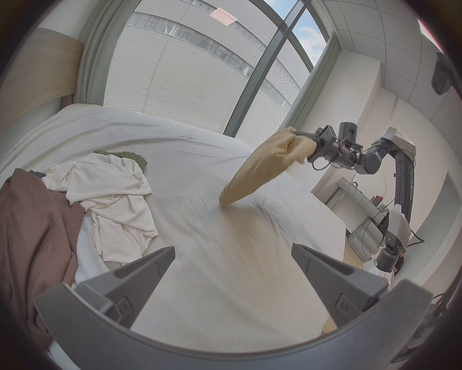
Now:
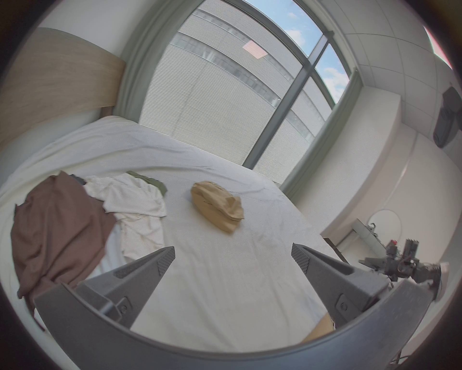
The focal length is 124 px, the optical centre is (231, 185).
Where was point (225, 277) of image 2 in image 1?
[244, 251]
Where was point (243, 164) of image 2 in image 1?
[223, 134]
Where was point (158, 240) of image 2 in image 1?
[147, 226]
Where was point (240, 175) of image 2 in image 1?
[225, 142]
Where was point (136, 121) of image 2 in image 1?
[100, 104]
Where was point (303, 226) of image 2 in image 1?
[296, 187]
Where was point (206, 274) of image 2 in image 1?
[221, 254]
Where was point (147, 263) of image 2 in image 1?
on the gripper
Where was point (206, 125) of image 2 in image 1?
[178, 95]
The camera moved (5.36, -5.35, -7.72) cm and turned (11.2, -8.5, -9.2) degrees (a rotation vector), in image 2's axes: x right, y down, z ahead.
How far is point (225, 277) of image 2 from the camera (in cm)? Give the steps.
Same point in image 1: (244, 251)
Lens distortion: too large to triangulate
Depth by eye ≈ 30.8 cm
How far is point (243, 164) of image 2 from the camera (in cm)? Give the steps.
Same point in image 1: (223, 134)
Lens distortion: small
Corrected for the turn = (223, 134) rotated by (-11.2, 8.5, 9.2) degrees = (247, 161)
Shift in x = 247 − 243 = 4 px, too small to triangulate
Depth by eye ≈ 165.5 cm
